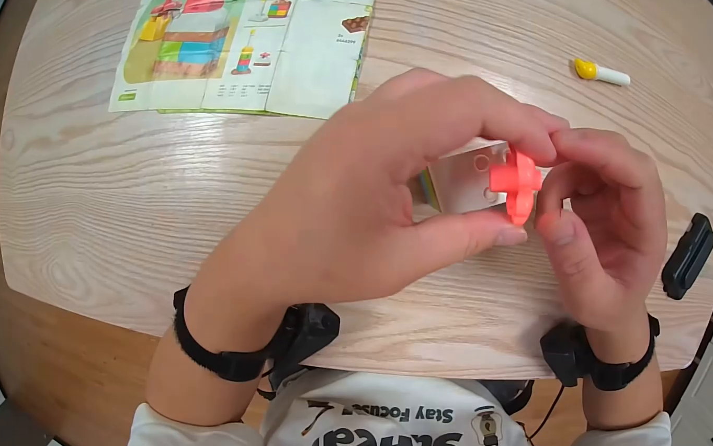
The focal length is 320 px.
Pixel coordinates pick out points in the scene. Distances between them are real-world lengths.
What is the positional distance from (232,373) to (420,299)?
154mm

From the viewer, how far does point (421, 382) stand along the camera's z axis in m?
0.29

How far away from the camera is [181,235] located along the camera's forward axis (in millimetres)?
246

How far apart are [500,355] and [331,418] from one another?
6.41 inches

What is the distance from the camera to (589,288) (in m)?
0.12

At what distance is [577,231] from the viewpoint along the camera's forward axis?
0.12 meters

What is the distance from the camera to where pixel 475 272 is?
0.24 m

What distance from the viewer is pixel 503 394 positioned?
374mm

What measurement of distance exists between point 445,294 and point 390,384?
0.12 m

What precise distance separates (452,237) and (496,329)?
0.17 m

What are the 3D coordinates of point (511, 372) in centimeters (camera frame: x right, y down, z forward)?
(14.9, 14.0, 26.0)

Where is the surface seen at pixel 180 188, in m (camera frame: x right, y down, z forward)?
(-0.148, -0.034, 0.243)

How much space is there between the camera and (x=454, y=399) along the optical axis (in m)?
0.28

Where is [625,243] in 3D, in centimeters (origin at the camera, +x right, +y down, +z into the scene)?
(13.4, 0.4, 12.0)

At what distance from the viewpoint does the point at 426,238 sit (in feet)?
0.41

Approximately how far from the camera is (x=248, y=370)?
0.18 m

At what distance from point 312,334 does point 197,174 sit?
159mm
